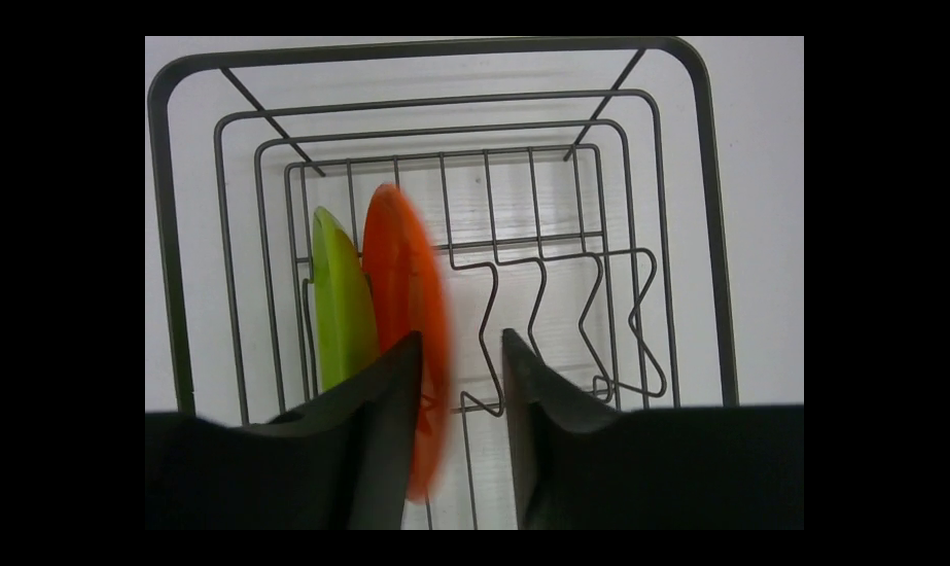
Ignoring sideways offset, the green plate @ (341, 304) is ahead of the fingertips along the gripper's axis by 1.1 cm.
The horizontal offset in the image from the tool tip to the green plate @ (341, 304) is 4.5 cm to the left.
